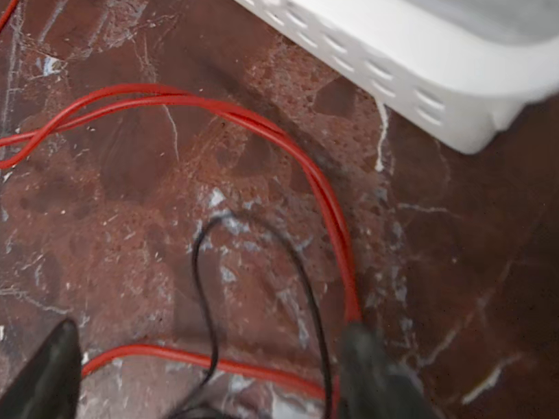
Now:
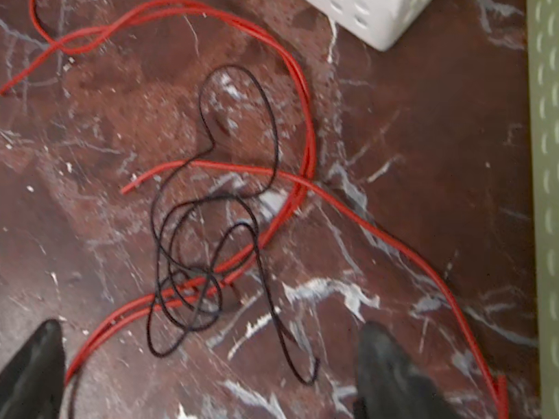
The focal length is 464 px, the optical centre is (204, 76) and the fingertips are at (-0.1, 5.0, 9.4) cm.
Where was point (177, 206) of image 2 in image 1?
out of view
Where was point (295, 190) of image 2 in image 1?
[332, 409]
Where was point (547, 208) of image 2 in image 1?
out of view
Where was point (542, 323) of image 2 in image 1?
out of view
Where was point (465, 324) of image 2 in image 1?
out of view
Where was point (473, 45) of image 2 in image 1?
out of view
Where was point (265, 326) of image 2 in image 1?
out of view
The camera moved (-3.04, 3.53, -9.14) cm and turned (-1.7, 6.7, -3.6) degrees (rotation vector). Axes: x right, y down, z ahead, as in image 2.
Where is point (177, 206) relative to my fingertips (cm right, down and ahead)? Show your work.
Same point in image 1: out of view, so can't triangulate
Depth by eye ≈ 24.6 cm
Right of the camera ≈ -1.4 cm
Down from the camera ≈ 6.4 cm
Offset = (right, down, depth) − fingertips = (-1.4, 6.4, 24.6) − (-0.1, 5.0, 9.4) = (-1.3, 1.4, 15.2) cm
Between the fingers? no
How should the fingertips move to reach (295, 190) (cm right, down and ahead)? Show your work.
Same point in image 1: (332, 409)
Lens distortion: small
With the camera's turn undone = (332, 409) rotated by (1.7, -6.7, 3.6) degrees = (254, 387)
Disparity in y = 387 − 190 = 197 px
Pixels from centre = 387 − 76 = 311 px
Depth = (focal length × move down − pixels from centre × move ahead) ÷ disparity = (464 × 3.53 − 311 × (-9.14)) ÷ 197 = (1637.92 − (-2842.54)) ÷ 197 = 4480.46 ÷ 197 = 22.7 cm
Right of the camera ≈ 4.5 cm
Down from the camera ≈ 5.3 cm
Offset = (right, down, depth) − fingertips = (4.5, 5.3, 22.7) − (-0.1, 5.0, 9.4) = (4.6, 0.3, 13.3) cm
Between the fingers? no
